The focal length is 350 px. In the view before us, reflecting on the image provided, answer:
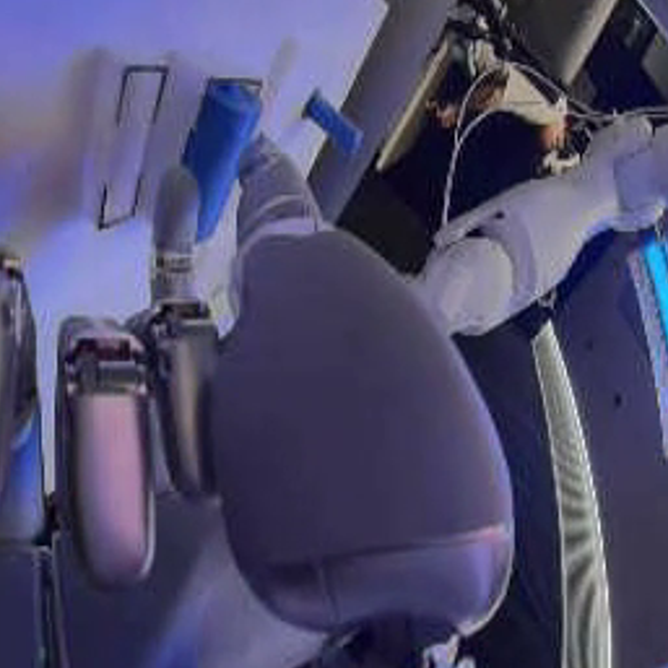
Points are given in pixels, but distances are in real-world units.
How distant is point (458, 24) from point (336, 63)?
0.757 meters

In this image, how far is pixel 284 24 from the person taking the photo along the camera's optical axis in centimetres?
15.1

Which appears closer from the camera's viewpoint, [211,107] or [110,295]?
[211,107]

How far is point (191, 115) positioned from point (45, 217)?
2.53 inches

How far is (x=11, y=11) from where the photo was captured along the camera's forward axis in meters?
0.043

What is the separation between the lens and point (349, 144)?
8.82 inches

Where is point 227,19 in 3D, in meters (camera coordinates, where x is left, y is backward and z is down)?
(0.038, -0.116, -0.104)

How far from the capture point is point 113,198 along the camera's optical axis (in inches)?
4.17

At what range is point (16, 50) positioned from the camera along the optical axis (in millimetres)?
51

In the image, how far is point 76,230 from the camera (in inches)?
4.35

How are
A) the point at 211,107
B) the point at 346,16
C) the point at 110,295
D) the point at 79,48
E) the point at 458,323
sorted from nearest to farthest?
the point at 79,48 < the point at 211,107 < the point at 110,295 < the point at 346,16 < the point at 458,323

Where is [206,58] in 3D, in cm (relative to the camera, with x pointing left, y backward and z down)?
(4.8, -12.0, -9.2)

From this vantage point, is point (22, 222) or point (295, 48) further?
point (295, 48)

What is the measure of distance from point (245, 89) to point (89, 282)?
0.341ft

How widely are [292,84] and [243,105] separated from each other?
96 mm

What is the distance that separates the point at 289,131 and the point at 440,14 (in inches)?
17.22

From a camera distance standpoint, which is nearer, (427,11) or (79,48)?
(79,48)

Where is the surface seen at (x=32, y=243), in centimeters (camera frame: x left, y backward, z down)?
(10.8, -9.3, -2.5)

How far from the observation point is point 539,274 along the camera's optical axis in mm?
389

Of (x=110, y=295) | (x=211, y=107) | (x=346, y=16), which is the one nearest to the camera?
(x=211, y=107)

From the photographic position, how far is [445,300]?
0.376m

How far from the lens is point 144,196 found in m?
0.121

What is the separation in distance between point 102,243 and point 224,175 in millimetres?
63
